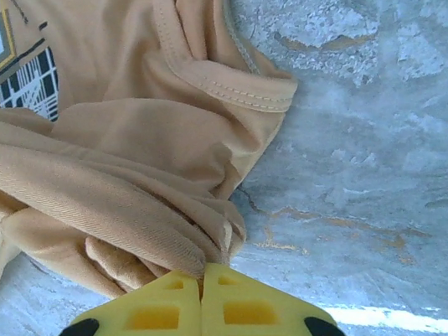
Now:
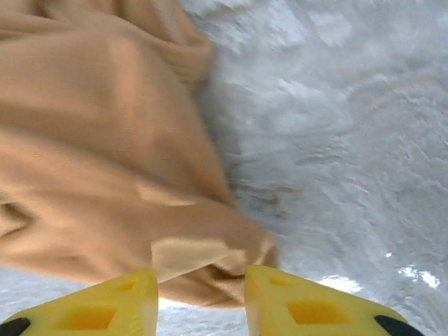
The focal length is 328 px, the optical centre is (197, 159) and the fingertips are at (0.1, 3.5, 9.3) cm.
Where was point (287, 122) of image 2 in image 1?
[418, 160]
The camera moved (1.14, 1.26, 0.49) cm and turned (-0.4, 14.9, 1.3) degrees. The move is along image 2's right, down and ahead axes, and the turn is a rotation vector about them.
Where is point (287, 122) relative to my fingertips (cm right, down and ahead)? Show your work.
Match in image 1: (418, 160)
Lens distortion: small
Without the rotation = (418, 160) rotated by (0.4, -14.9, -1.3) degrees = (310, 154)
Disparity in y = 154 - 122 = 32 px
Pixels from centre = 154 - 159 = -5 px
Depth = (focal length * move down - pixels from centre * move ahead) / disparity = (328 * 1.26 - (-5) * 0.49) / 32 = (413.28 - (-2.45)) / 32 = 415.73 / 32 = 13.0 cm
Right of the camera = (x - centre x) * depth / focal length = (287 - 197) * 13.0 / 328 = 3.6 cm
Down from the camera = (y - centre y) * depth / focal length = (122 - 159) * 13.0 / 328 = -1.5 cm
From the fingertips = (right, down, depth) - fingertips = (3.6, -1.5, 13.0) - (0.1, 3.5, 9.3) = (3.5, -5.0, 3.7) cm
Is that point where the fingertips would close? no
